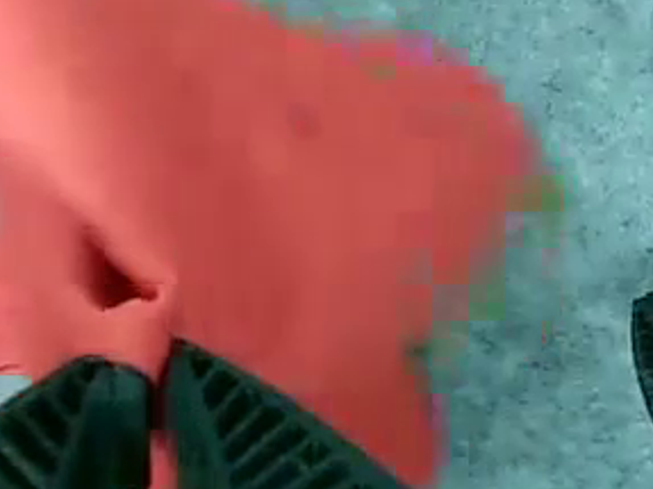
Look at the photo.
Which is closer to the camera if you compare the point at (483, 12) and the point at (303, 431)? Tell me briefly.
The closer one is the point at (303, 431).
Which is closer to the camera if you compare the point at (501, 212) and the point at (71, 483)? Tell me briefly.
The closer one is the point at (71, 483).
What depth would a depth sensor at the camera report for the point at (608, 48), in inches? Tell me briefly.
It's 13.2 inches away.
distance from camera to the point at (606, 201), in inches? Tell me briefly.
Roughly 13.1 inches.
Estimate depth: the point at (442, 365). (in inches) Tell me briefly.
12.7 inches from the camera.
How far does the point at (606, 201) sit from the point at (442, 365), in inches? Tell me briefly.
The distance is about 2.8 inches.
